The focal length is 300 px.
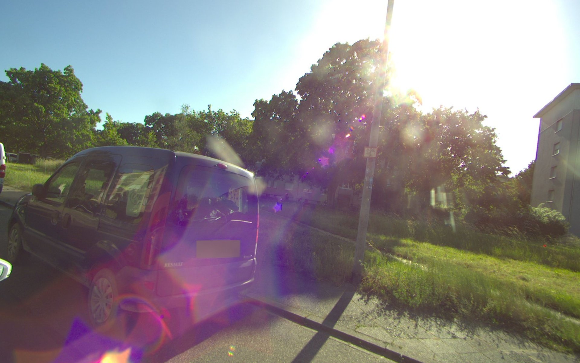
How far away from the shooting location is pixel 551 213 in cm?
2908

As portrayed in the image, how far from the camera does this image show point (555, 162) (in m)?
34.6

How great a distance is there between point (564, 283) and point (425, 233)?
6024mm

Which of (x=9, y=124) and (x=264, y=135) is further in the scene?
(x=9, y=124)

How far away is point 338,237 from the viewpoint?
1057cm

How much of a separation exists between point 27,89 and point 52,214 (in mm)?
48588

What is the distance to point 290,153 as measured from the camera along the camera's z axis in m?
25.6

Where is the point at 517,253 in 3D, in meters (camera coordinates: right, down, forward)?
(8.15, 2.21, 10.76)

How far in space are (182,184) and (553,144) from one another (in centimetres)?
4623

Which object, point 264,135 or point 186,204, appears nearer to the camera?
point 186,204

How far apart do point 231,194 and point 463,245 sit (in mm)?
11086

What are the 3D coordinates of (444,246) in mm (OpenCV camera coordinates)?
(5742, 2071, 11200)

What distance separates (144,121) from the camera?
71696mm

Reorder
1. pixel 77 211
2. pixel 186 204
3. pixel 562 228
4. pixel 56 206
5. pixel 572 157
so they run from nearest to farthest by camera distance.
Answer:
pixel 186 204, pixel 77 211, pixel 56 206, pixel 562 228, pixel 572 157

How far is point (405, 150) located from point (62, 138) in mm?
42777

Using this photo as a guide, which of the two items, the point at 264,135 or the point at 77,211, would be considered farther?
the point at 264,135

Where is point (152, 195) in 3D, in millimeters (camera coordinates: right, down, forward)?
(-1240, 52, 2662)

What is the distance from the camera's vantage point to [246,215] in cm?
353

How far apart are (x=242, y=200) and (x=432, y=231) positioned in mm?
10991

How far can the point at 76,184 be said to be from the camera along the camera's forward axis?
344 centimetres

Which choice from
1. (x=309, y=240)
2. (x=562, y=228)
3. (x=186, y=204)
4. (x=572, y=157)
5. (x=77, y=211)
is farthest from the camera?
(x=572, y=157)

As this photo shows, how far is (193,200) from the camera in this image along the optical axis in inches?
110

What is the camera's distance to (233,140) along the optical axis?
134ft
